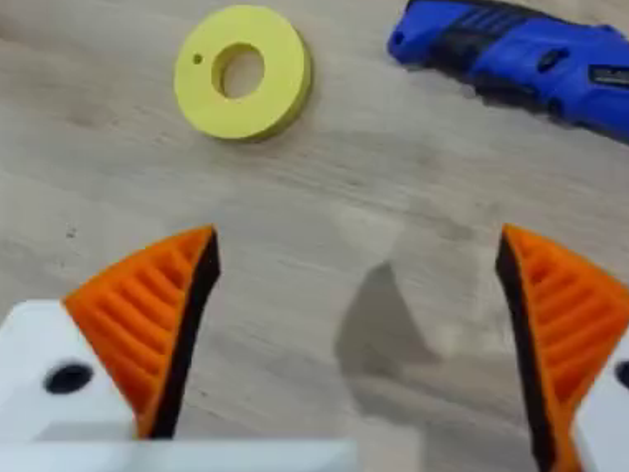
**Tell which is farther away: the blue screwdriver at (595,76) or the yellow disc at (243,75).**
yellow disc

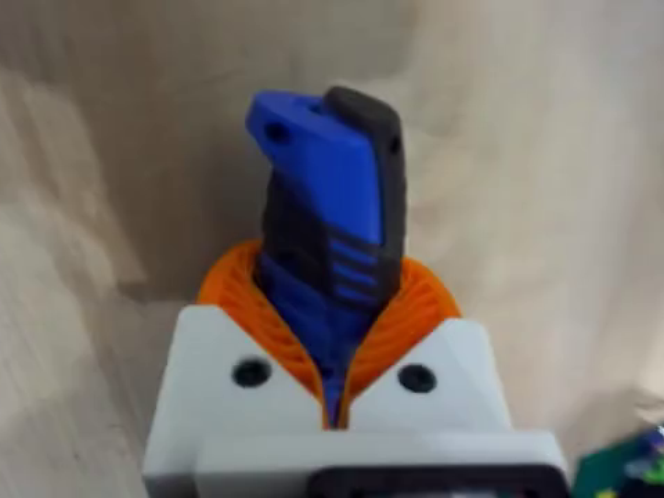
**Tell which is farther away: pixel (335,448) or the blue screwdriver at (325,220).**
blue screwdriver at (325,220)

